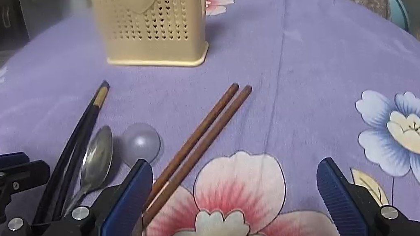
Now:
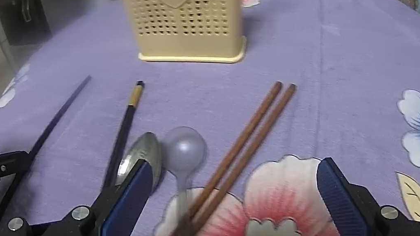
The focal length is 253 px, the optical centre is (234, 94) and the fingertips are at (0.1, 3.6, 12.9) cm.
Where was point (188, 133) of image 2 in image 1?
[145, 130]
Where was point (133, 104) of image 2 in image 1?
[98, 104]
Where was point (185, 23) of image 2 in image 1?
[149, 28]
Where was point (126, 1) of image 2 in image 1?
[95, 7]
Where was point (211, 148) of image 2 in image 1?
[167, 144]
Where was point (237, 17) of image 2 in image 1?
[199, 23]
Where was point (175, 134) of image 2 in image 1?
[133, 130]
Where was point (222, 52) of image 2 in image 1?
[183, 56]
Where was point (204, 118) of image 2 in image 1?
[162, 117]
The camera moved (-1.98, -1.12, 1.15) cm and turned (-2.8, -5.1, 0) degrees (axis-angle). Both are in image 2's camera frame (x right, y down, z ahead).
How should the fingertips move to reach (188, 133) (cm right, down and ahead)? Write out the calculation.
In image 1: (145, 130)
Lens distortion: too large to triangulate
Depth ~ 19.3 cm
Right of the camera ~ -3.6 cm
Down from the camera ~ 3.1 cm
From the fingertips = (right, down, depth) - fingertips = (-3.6, 3.1, 19.3) - (0.1, 3.6, 12.9) = (-3.7, -0.5, 6.4) cm
Is that point where the fingertips would close? no
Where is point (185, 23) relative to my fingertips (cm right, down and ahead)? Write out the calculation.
In image 1: (149, 28)
Lens distortion: too large to triangulate
Depth ~ 26.0 cm
Right of the camera ~ -5.3 cm
Down from the camera ~ -7.6 cm
From the fingertips = (right, down, depth) - fingertips = (-5.3, -7.6, 26.0) - (0.1, 3.6, 12.9) = (-5.4, -11.2, 13.1) cm
Is that point where the fingertips would close? no
